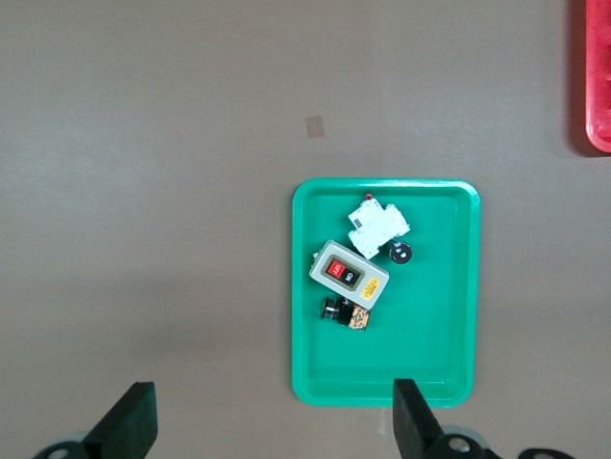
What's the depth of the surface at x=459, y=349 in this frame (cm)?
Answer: 58.9
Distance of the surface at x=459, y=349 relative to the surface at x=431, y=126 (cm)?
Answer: 32.9
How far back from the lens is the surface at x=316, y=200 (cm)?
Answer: 58.5
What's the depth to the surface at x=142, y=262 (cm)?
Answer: 59.9
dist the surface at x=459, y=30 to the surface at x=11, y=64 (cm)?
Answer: 64.6
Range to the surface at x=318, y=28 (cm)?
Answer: 57.3
